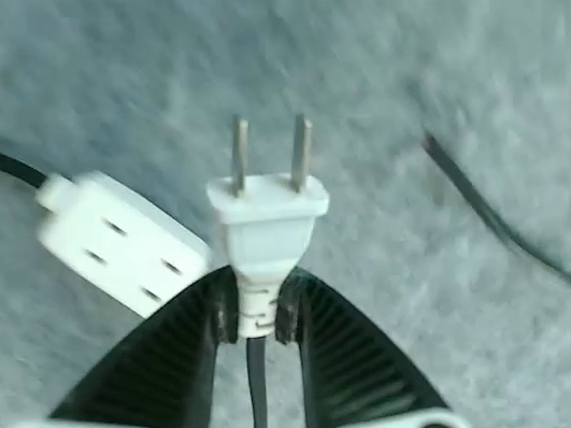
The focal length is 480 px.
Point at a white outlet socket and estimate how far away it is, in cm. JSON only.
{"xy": [116, 243], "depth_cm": 15.8}
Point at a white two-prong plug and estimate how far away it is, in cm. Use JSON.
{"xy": [263, 215], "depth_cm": 10.9}
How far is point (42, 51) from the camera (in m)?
0.161
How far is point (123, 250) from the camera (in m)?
0.158
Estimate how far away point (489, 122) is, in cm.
18.1
